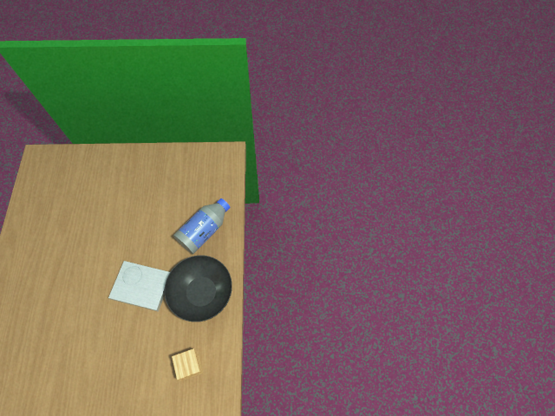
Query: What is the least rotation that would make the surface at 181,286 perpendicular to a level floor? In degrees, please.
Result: 61°
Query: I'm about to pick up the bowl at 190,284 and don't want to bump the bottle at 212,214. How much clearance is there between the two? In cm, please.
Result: 0.9 centimetres
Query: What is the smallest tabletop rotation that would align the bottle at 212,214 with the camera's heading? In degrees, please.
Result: 40°
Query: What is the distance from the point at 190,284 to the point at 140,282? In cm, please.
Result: 10.3 centimetres
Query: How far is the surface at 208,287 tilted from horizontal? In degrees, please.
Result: 0°
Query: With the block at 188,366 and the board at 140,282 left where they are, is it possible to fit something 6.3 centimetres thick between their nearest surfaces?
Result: Yep
